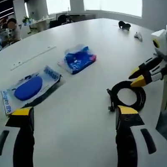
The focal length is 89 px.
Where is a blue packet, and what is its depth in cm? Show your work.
Position in the image: (78, 59)
Edges: (69, 48), (83, 69)
Apparent span = sqrt((83 - 69)^2 + (69 - 48)^2) = 25 px
Physical span ≈ 9.3 cm
Depth = focal length * physical span / apparent span = 89 * 9.3 / 25 = 33.1 cm
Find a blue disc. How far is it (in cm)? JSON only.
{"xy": [29, 90], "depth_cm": 24.8}
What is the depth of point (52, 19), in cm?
279.2
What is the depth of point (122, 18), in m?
1.616
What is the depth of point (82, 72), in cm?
30.6
